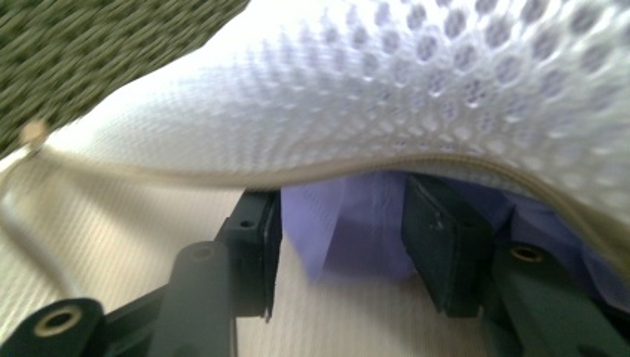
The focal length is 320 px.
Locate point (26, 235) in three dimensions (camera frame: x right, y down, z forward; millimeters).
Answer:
(-134, 27, 149)

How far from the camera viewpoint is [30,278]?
14.1 centimetres

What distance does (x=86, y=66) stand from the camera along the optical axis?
0.20 meters

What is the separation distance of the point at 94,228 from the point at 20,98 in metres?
0.10

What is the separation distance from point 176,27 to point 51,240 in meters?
0.16

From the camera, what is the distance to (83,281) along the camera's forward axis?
140mm

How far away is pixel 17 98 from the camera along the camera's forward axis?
0.605ft

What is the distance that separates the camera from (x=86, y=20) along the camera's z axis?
19.0 centimetres

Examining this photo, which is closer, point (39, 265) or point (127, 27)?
point (39, 265)

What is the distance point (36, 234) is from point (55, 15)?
12.2cm

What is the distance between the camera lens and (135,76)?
22.0 centimetres

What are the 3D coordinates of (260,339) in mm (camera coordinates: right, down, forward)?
(-18, 55, 110)

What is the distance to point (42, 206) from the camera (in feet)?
0.52

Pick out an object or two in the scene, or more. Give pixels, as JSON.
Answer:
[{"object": "purple cloth", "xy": [349, 223]}]

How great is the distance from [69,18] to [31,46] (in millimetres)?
25

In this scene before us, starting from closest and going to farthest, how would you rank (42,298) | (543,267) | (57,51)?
(543,267) → (42,298) → (57,51)

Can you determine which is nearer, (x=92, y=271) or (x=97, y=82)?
(x=92, y=271)

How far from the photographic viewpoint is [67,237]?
0.15 meters
